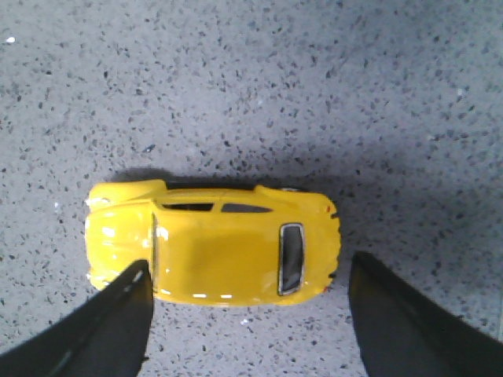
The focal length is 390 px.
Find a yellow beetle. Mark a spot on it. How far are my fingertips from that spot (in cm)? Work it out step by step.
Where the fingertips would meet: pixel (258, 285), depth ≈ 11.7 cm
Yellow beetle: pixel (261, 245), depth ≈ 13.7 cm
Forward = object depth − fingertip depth = 13.7 − 11.7 = 2.0 cm
Right of the fingertips ≈ 0.1 cm
Down from the fingertips ≈ -0.9 cm
Total distance = √(forward² + right² + down²) = √(2.0² + 0.1² + (-0.9)²) = 2.2 cm
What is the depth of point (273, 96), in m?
0.167
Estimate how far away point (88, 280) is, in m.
0.182
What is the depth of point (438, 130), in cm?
16.2
